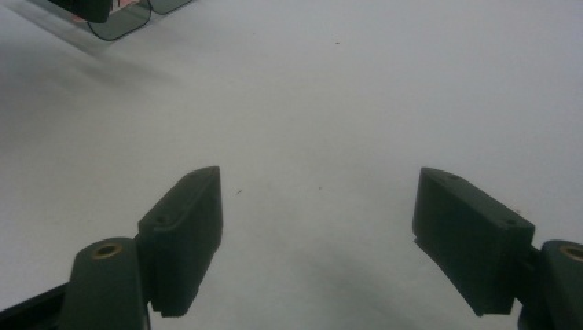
Tell me: the spot at pixel x=105, y=101 or the spot at pixel x=410, y=255, which is nearer the camera?
A: the spot at pixel x=410, y=255
B: the spot at pixel x=105, y=101
=> A
Seen from the camera, which is farther off, the spot at pixel x=54, y=252 or the spot at pixel x=161, y=241?
A: the spot at pixel x=54, y=252
B: the spot at pixel x=161, y=241
=> A
What's the depth to the spot at pixel x=517, y=41?
A: 42 cm
B: 24 cm
=> B
How far from the camera would you say the spot at pixel x=404, y=84 is?
A: 21 cm
B: 12 cm
C: 4 cm
D: 7 cm
=> A
Report the depth value at the spot at pixel x=179, y=102.
A: 92 cm
B: 21 cm
C: 44 cm
=> B
